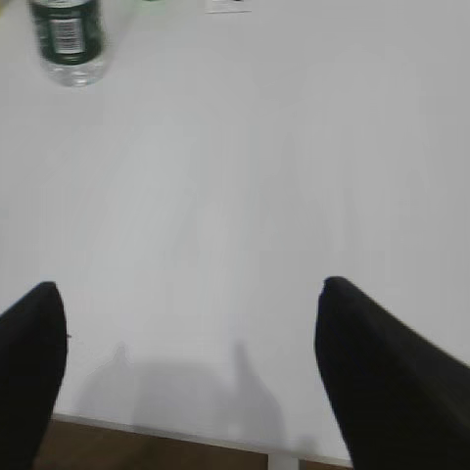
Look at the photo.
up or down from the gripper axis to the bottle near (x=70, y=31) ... Up.
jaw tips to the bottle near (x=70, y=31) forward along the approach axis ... 31.5 cm.
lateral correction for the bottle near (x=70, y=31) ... Left.
